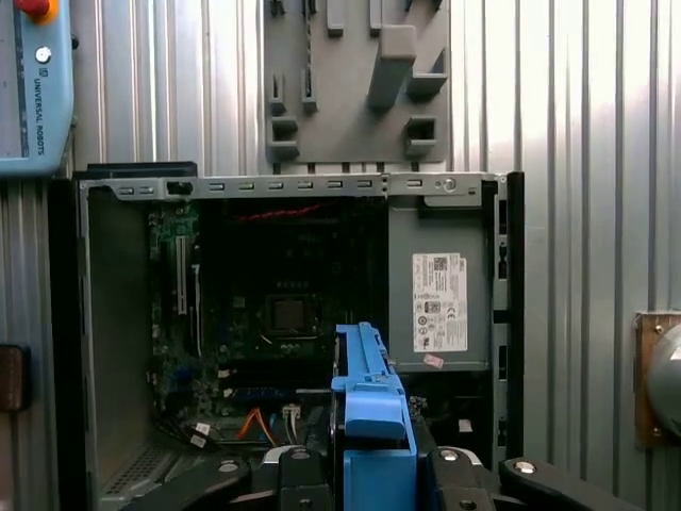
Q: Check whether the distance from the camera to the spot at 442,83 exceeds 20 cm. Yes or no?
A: yes
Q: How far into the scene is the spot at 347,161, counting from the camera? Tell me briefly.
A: It's 47.4 cm away.
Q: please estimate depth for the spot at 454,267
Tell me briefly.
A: It's roughly 32.9 cm from the lens.
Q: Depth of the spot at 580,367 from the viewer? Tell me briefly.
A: Close to 49.0 cm.
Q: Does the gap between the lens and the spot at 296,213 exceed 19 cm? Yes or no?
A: yes
